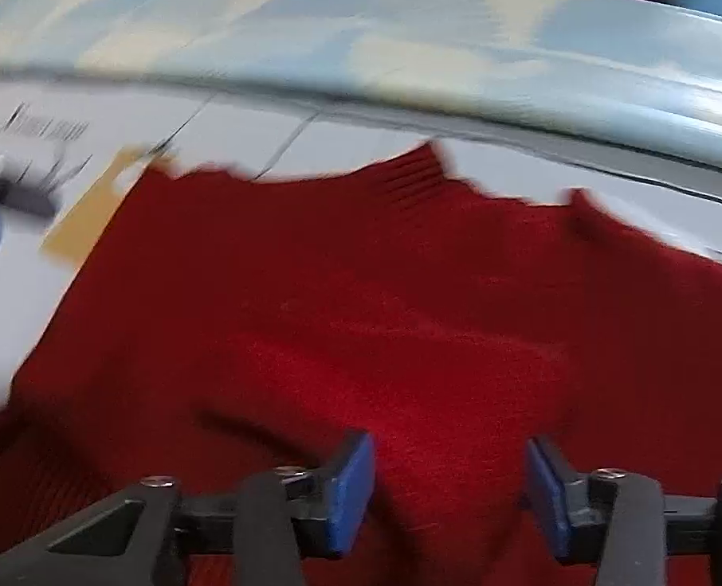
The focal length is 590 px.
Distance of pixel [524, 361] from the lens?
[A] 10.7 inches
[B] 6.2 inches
[A]
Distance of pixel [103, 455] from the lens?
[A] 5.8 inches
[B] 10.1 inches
[B]
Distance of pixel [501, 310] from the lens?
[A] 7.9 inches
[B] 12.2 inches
[B]
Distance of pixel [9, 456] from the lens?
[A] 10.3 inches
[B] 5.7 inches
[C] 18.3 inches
[A]
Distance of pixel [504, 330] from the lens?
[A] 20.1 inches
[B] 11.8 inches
[B]
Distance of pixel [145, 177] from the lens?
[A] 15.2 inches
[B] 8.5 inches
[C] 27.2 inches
[A]
